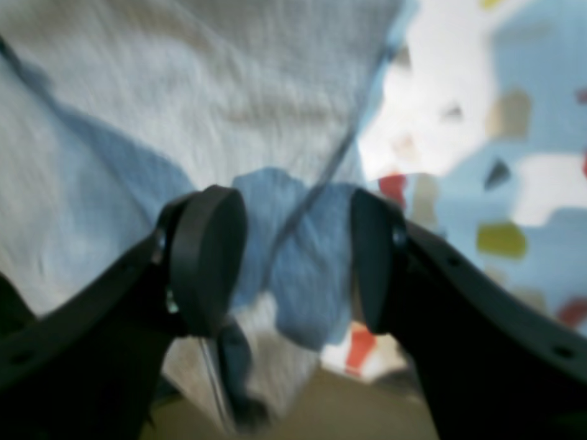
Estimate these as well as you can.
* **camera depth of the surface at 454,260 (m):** 0.076
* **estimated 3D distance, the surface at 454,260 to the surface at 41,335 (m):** 0.083
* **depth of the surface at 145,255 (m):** 0.080
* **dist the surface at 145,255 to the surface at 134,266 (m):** 0.004
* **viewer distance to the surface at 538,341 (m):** 0.055
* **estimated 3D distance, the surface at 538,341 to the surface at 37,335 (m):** 0.084
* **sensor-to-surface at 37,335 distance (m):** 0.058
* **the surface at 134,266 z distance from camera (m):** 0.077
